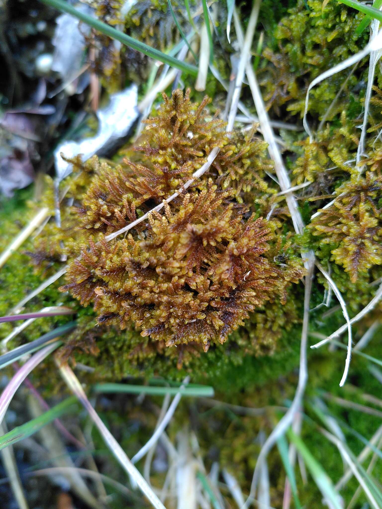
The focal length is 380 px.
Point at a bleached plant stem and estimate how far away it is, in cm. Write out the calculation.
Position in the image: (346, 318)
Edge pixels: (319, 263), (344, 382)
Size in pixels = √((344 − 319)² + (382 − 263)²) = 122 px
Real size ≈ 3.0 cm
Distance = focal length × real size / size in pixels = 380 × 3.0 / 122 = 9.3 cm
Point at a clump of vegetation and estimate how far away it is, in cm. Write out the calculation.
Position in the image: (178, 243)
Edge pixels: (158, 339), (205, 99)
Size in pixels = √((205 − 158)² + (339 − 99)²) = 245 px
Real size ≈ 5.7 cm
Distance = focal length × real size / size in pixels = 380 × 5.7 / 245 = 8.8 cm
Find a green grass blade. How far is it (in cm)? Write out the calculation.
Position in the image: (154, 389)
Edge pixels: (92, 387), (213, 392)
Size in pixels = √((213 − 92)² + (392 − 387)²) = 121 px
Real size ≈ 3.6 cm
Distance = focal length × real size / size in pixels = 380 × 3.6 / 121 = 11.3 cm
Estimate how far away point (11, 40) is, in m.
0.124
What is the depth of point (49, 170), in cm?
12.8
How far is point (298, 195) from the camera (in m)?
0.099
